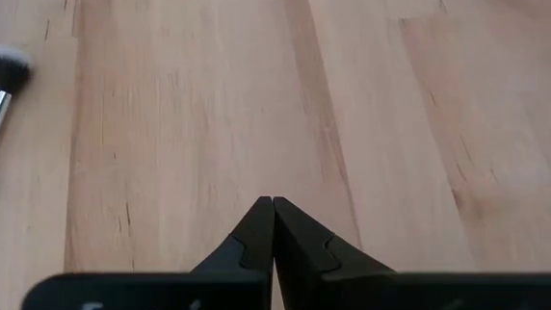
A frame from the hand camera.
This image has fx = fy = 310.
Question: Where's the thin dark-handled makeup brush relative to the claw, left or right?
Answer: left

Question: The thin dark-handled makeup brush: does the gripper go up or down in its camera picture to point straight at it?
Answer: up

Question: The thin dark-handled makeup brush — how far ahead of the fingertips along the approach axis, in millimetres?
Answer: 83

